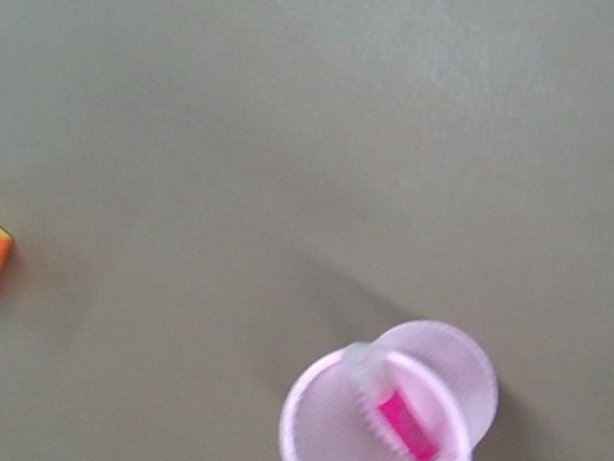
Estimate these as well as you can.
Any idea how far the surface at (573, 192) is from the surface at (266, 214)? Answer: 18.5 centimeters
How far from the camera would you say the surface at (156, 230) is? Answer: 47.7 centimeters
Between the surface at (156, 230) and the surface at (571, 349), how far is it? Answer: 27.4 centimeters
